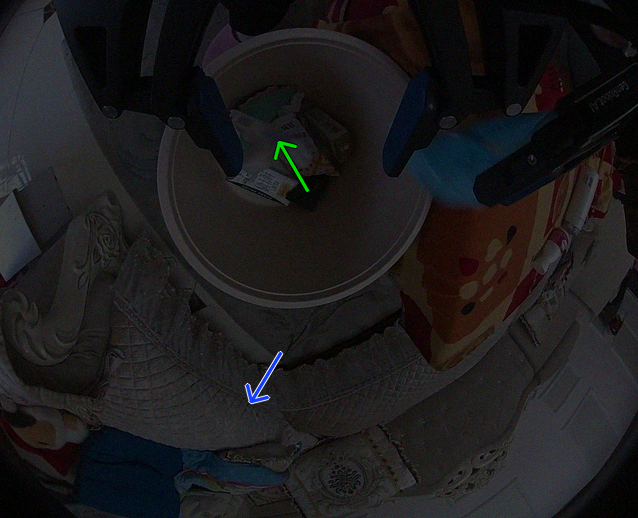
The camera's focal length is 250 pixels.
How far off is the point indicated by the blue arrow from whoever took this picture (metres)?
About 0.686 m.
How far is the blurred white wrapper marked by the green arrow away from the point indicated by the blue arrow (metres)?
About 0.808 m.
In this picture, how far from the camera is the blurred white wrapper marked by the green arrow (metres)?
About 0.329 m.
